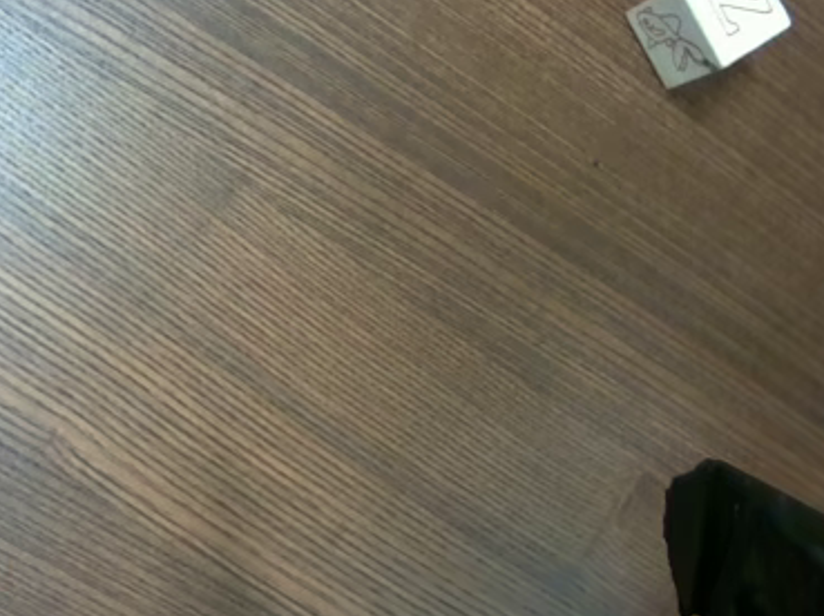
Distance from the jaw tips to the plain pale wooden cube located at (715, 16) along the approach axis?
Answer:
162 millimetres
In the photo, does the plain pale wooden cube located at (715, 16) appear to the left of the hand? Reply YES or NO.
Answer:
NO
